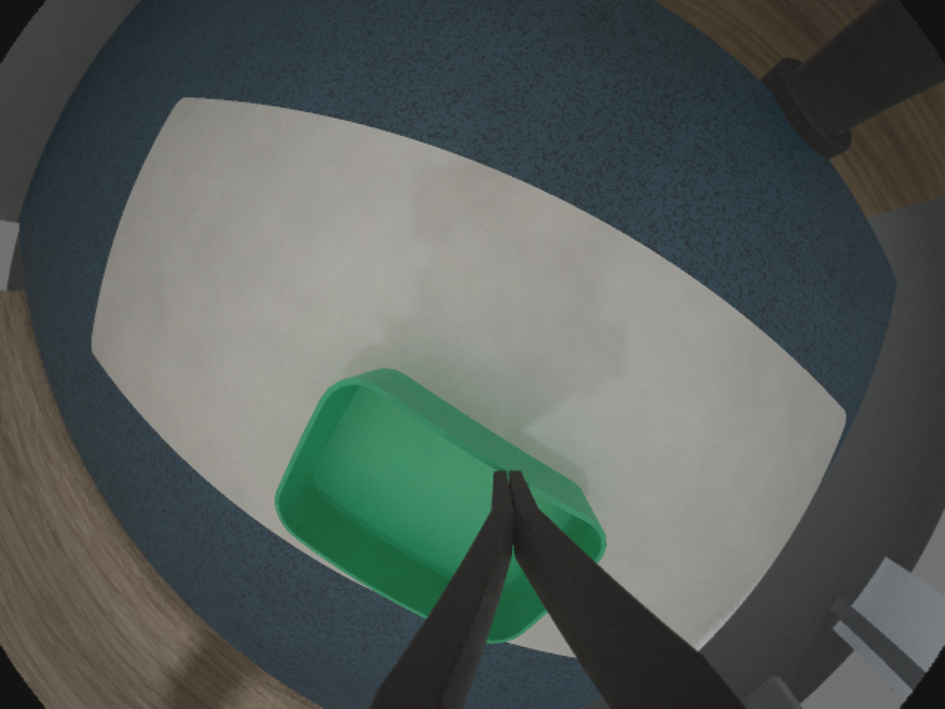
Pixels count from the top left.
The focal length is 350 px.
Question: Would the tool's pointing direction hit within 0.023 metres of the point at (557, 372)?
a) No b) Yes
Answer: a

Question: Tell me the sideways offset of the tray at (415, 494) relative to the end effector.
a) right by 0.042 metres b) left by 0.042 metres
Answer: b

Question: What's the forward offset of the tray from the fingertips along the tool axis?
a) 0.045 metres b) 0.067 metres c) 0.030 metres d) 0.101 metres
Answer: a

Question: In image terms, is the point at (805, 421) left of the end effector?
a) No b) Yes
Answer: a

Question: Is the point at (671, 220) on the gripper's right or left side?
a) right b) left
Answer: a

